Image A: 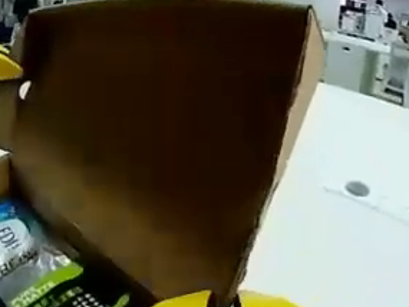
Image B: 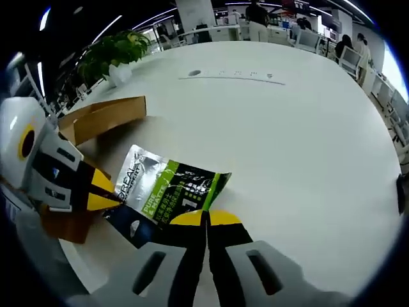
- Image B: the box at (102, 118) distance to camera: 0.150 m
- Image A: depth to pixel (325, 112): 0.686 m
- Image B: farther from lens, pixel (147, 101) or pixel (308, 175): pixel (147, 101)
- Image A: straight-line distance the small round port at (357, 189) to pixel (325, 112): 0.330 m
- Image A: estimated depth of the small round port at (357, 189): 0.402 m
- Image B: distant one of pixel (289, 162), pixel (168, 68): pixel (168, 68)
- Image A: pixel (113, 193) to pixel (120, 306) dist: 0.074 m
